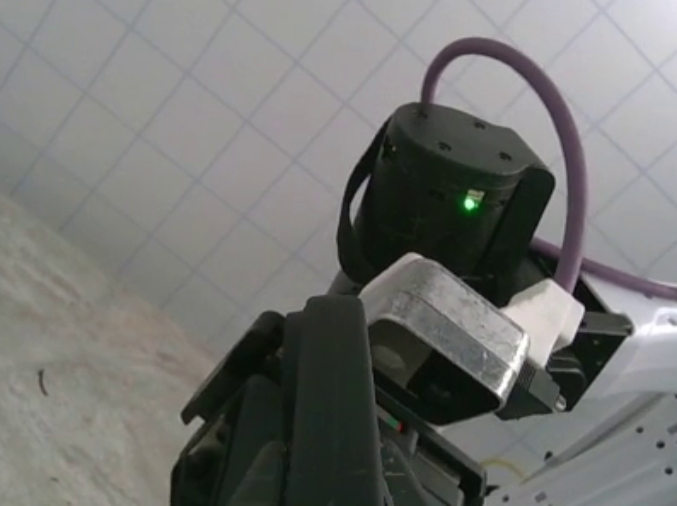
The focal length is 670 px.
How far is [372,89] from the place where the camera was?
2.238 feet

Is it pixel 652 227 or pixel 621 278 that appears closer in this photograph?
pixel 621 278

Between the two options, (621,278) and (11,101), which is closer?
(621,278)

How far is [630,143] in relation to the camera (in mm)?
703

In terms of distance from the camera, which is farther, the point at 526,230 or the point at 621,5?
the point at 621,5

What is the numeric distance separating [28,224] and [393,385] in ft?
1.81

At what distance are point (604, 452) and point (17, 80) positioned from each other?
0.65m

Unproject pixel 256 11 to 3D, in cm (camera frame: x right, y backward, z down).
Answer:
(-8.1, -65.1, -23.8)

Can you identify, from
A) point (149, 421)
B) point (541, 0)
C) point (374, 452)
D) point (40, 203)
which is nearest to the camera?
point (374, 452)

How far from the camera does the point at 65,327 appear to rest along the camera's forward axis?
23.04 inches

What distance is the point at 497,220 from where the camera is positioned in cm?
27.3

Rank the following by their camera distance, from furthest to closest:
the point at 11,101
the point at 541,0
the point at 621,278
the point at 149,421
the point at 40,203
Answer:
the point at 40,203 > the point at 11,101 > the point at 541,0 > the point at 149,421 > the point at 621,278

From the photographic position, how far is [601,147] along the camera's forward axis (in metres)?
0.70

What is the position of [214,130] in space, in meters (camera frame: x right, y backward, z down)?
(-0.132, -0.702, -0.130)

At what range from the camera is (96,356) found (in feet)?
1.93

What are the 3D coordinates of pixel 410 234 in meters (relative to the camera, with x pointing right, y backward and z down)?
(0.028, -0.262, -0.007)

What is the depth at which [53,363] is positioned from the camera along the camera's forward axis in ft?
1.79

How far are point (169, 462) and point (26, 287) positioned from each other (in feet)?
0.66

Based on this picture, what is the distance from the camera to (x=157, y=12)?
653 millimetres

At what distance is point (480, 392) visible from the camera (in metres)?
0.18

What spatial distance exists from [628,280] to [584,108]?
14.64 inches

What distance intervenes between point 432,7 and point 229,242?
1.082 feet

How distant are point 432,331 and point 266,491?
113 millimetres
